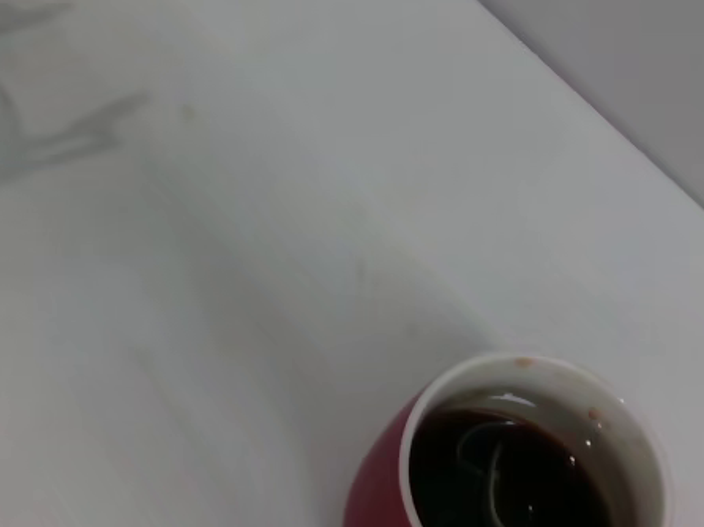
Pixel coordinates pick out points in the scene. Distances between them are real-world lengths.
Please give distance of the spot at (229, 310) from the spot at (439, 325).
8.6 cm
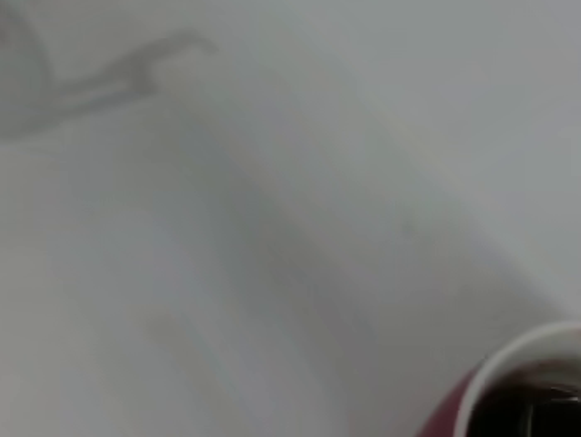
Please give distance of the spot at (43, 193) from the spot at (188, 223).
5.3 cm
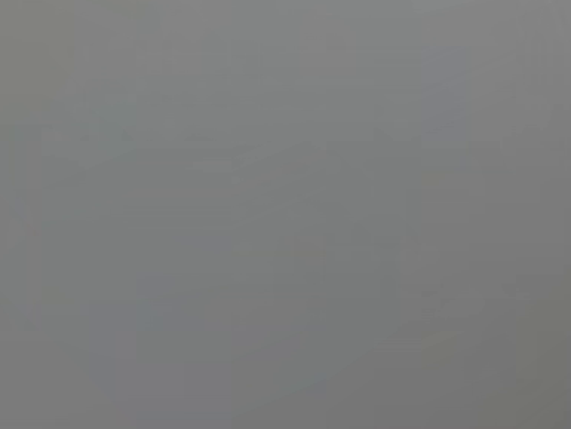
Please give distance of the spot at (334, 77) from the spot at (355, 112).
1.2 cm
